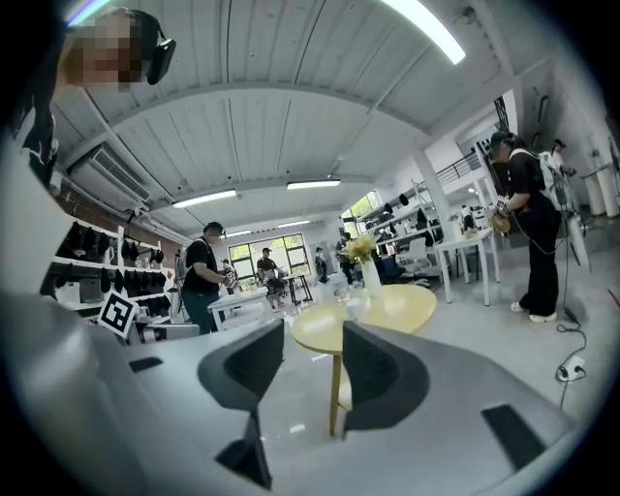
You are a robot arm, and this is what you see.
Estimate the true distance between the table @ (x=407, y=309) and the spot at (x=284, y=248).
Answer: 4.74 m
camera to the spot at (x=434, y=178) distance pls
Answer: 2.25 m
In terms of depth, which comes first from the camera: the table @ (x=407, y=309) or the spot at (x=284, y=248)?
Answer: The table @ (x=407, y=309)
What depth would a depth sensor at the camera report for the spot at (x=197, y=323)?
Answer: 1.27 m
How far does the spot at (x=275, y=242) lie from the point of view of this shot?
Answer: 4.92 m
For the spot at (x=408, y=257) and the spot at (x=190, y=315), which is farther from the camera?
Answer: The spot at (x=408, y=257)
